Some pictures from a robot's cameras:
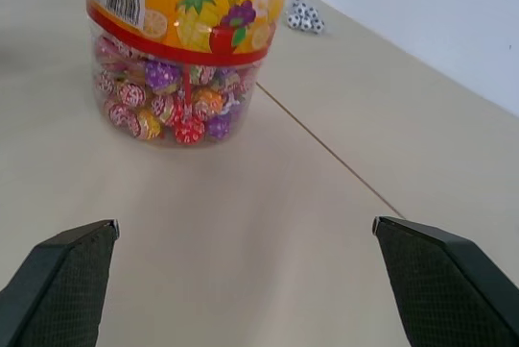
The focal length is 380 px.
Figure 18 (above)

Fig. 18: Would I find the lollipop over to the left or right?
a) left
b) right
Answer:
a
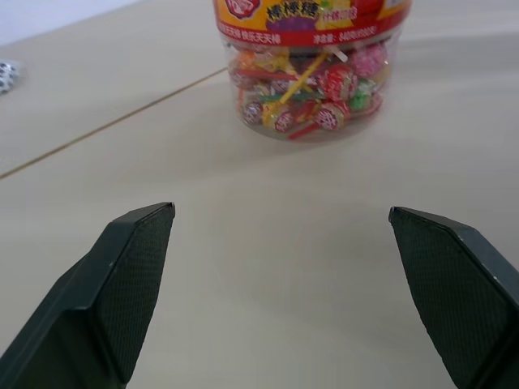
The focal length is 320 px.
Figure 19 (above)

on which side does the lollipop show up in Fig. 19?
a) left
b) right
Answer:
b
